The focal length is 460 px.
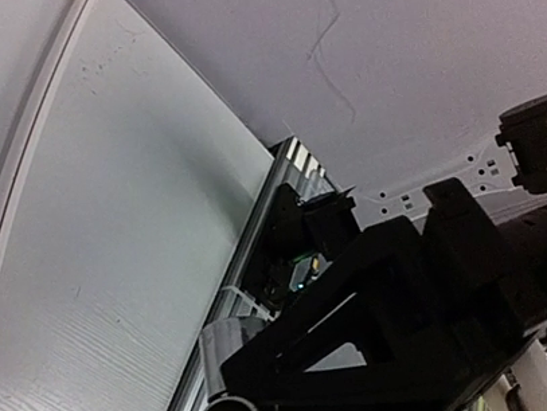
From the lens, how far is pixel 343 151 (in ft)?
2.411

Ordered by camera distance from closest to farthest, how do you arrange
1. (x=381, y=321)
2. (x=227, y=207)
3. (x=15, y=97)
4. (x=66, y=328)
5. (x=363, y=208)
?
(x=381, y=321) < (x=66, y=328) < (x=15, y=97) < (x=363, y=208) < (x=227, y=207)

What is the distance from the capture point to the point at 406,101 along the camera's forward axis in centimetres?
64.4

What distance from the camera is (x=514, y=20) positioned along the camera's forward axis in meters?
0.511

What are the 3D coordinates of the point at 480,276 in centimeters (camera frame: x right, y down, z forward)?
(6.5, 2.1, 13.3)

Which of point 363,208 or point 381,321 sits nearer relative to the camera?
point 381,321

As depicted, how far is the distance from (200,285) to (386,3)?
431 millimetres

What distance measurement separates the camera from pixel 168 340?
476 mm

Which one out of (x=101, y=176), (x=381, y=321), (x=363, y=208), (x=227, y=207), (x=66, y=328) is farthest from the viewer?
(x=227, y=207)

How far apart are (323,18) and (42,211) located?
431 mm

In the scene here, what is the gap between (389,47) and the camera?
59.3 centimetres

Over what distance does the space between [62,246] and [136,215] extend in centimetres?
10.2

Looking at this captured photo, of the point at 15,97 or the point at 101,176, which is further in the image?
the point at 101,176

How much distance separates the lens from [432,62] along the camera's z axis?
590 millimetres

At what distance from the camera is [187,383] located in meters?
0.470

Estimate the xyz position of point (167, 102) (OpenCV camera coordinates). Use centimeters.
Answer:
(-14.1, -13.9, 59.3)

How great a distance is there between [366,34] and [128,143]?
1.131ft

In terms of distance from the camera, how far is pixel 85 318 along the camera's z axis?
1.343 feet

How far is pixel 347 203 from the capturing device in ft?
1.758

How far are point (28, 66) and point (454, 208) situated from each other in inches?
18.57

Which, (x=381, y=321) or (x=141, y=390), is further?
(x=141, y=390)

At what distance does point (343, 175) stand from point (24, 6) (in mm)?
551

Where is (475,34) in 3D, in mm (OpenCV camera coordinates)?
(268, -229, 542)
